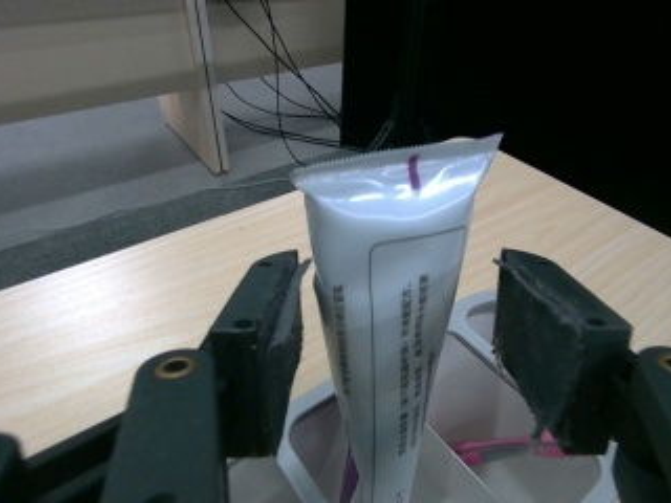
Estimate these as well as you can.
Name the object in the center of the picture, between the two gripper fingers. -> a white squeeze tube
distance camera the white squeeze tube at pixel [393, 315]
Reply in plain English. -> About 3.3 inches from the camera.
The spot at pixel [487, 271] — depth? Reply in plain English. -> Maybe 14.1 inches.
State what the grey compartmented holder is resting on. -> a light wooden table
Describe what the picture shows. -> A white squeeze tube with printed text stands in a grey compartmented holder on a light wooden table, between two black gripper fingers, with cables hanging in the background.
